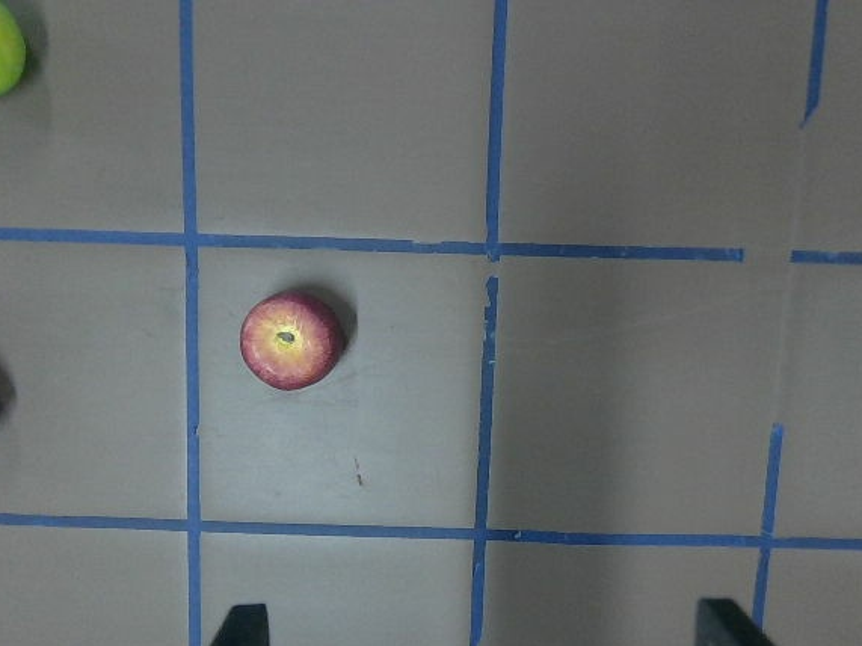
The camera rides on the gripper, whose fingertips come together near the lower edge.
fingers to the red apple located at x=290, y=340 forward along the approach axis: 34.6cm
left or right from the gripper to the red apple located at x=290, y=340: Left
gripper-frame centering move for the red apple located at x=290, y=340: 11.1cm to the left, 3.6cm up
